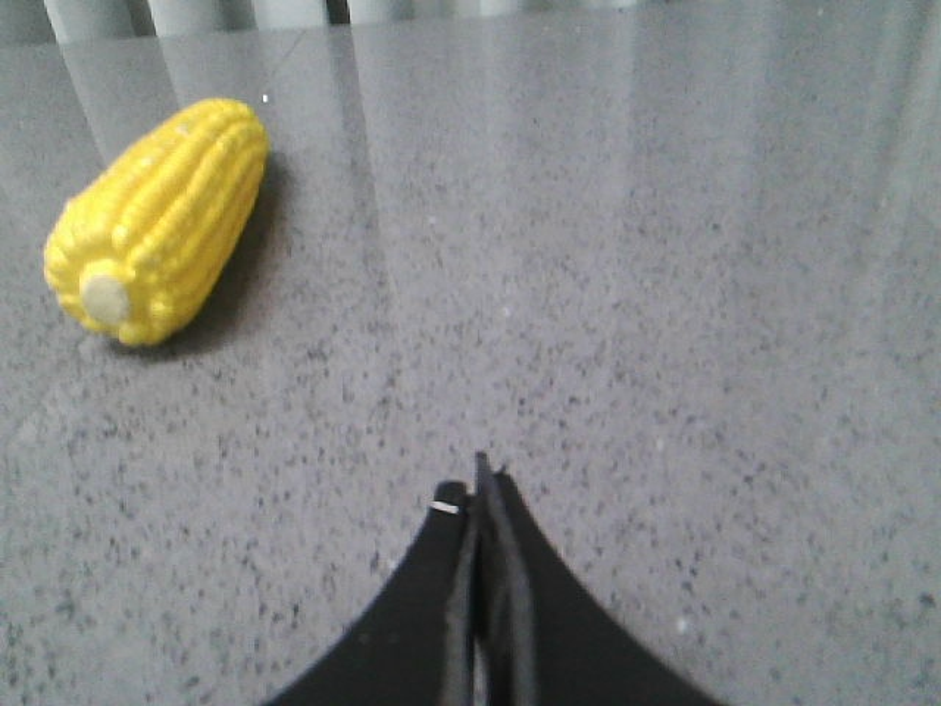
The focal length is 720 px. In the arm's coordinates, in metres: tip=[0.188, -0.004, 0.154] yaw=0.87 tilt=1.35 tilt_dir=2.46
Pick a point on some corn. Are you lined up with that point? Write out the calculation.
Corn: at (138, 249)
Where the gripper would land, going straight down: (507, 699)
Error right in the picture ≈ -0.102 m
Error up in the picture ≈ 0.119 m
Picture right, in the arm's axes = (cos(yaw), sin(yaw)) = (cos(0.87), sin(0.87)) = (0.645, 0.764)
Picture up, in the arm's axes = (-sin(yaw), cos(yaw)) = (-0.764, 0.645)
Move = error right × picture right + error up × picture up = -0.102 × (0.645, 0.764) + 0.119 × (-0.764, 0.645) = (-0.157, -0.001) m
New position = tip + move = (0.188, -0.004) + (-0.157, -0.001) = (0.031, -0.005) m
Distance to move = √((-0.157)² + (-0.001)²) = 0.157 m
Lined up (within 0.02 m)? 0.157 ≥ 0.02, so no
